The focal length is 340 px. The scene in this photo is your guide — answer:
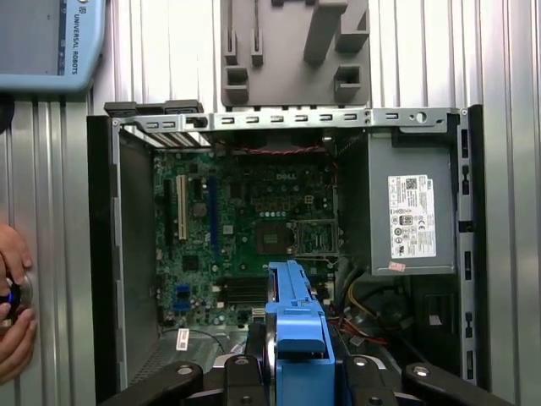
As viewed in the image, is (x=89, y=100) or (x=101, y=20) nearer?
(x=101, y=20)

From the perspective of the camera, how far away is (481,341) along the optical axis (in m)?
0.302

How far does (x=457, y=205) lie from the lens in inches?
12.08

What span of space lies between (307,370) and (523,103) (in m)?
0.537

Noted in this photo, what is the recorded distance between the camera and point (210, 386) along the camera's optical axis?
10.3 centimetres

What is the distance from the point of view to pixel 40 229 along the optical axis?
0.475 m

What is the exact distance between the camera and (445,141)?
31.1cm

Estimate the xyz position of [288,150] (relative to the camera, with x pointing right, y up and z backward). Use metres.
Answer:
(0.016, 0.052, -0.306)

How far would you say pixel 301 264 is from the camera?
45.5cm

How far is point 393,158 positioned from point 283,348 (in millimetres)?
245

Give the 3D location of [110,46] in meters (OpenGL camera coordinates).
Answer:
(-0.229, 0.230, -0.472)

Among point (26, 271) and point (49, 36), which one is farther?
point (26, 271)

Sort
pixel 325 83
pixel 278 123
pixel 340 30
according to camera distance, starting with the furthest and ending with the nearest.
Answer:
1. pixel 325 83
2. pixel 340 30
3. pixel 278 123

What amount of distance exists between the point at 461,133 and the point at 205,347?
381 mm

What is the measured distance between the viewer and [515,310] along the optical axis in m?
0.470

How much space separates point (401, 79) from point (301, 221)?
247mm

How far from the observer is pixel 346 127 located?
29.9 cm

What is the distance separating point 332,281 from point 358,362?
34.3cm

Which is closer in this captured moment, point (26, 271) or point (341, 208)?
point (341, 208)

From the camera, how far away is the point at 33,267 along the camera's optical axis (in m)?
0.475

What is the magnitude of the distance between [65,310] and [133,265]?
20.9 cm

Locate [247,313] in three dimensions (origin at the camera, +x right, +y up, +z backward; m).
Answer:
(-0.032, -0.144, -0.454)

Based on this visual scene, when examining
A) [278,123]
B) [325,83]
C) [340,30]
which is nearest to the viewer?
[278,123]
